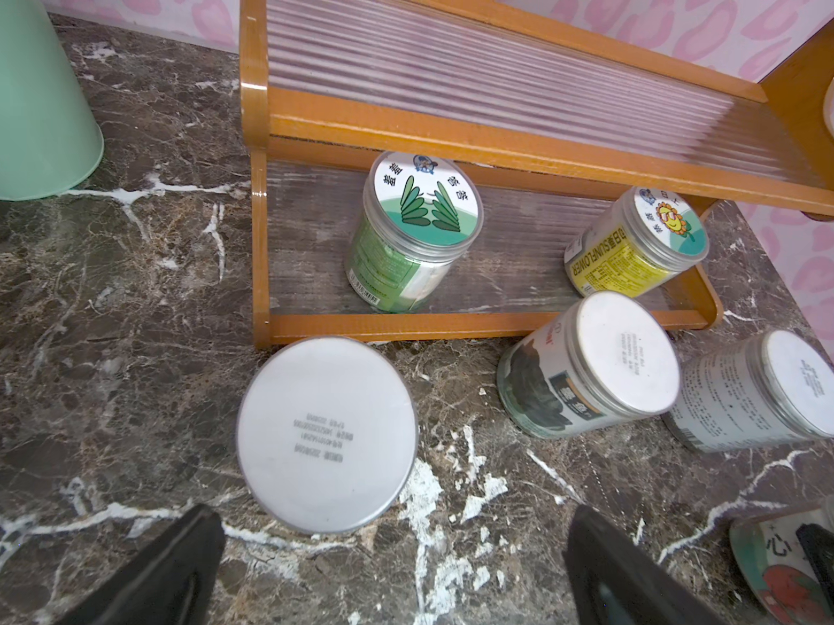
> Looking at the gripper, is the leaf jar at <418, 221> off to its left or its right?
right
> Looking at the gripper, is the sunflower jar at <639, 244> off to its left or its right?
right
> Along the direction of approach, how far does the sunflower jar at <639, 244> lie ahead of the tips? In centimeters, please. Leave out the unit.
24.0
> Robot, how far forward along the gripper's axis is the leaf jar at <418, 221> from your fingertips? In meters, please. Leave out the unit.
0.167
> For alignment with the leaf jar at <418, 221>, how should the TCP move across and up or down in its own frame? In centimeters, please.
right by 1.7; up by 3.7
